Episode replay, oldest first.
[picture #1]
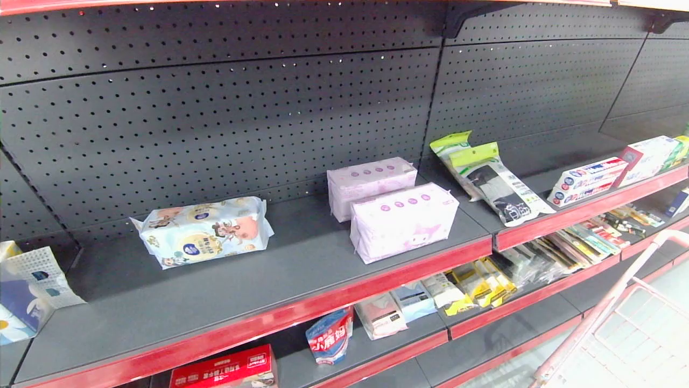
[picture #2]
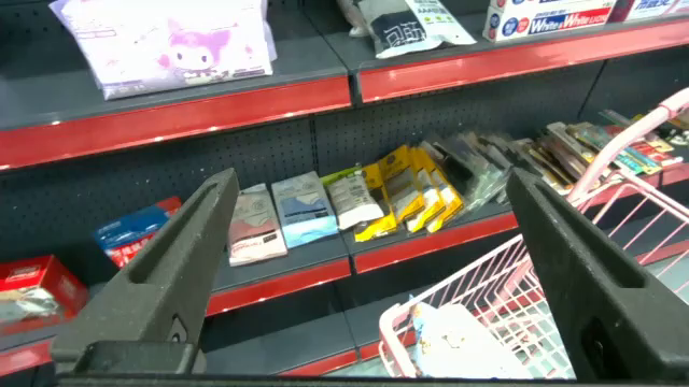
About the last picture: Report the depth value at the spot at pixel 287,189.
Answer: ~0.836 m
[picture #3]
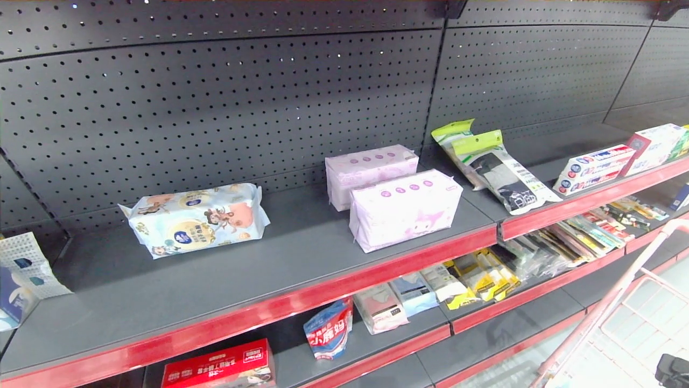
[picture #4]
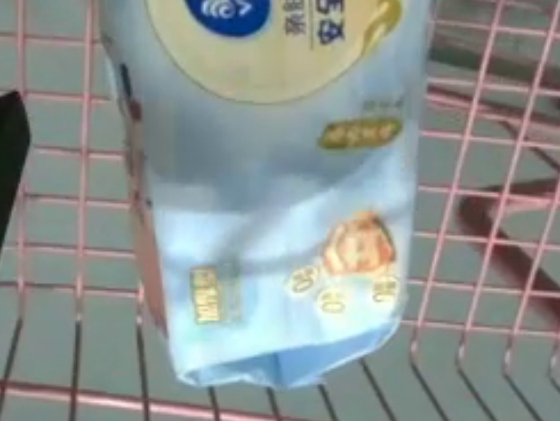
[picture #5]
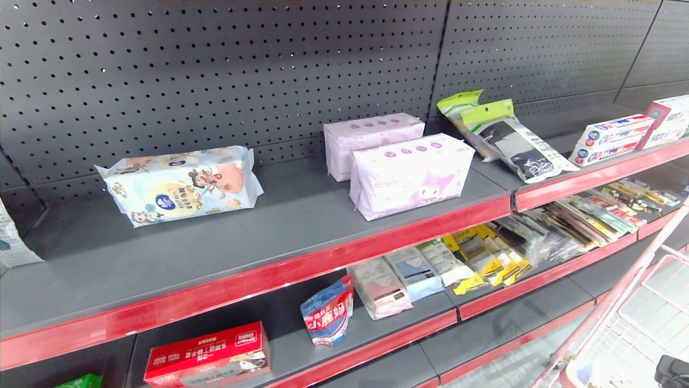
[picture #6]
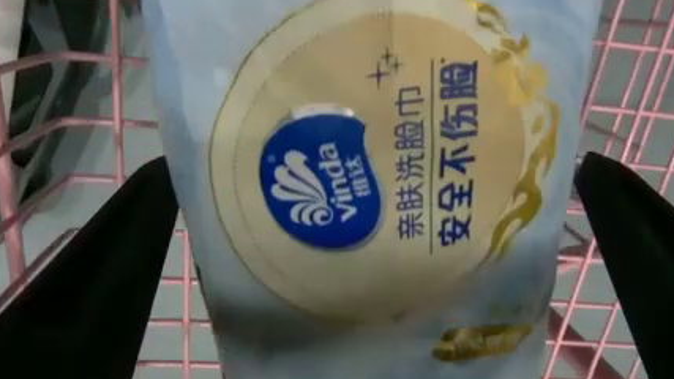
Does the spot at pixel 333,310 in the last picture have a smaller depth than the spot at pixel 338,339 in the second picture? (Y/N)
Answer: Y
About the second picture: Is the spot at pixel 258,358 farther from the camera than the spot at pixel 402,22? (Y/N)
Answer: Y
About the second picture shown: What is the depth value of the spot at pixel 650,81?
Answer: ~1.043 m
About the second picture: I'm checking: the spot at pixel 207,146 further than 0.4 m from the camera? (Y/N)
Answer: Y
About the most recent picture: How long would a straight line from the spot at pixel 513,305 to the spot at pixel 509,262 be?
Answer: ~0.010 m
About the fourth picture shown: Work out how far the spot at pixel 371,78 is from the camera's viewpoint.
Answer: ~0.173 m
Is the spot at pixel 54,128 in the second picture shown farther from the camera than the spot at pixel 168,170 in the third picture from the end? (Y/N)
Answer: Y
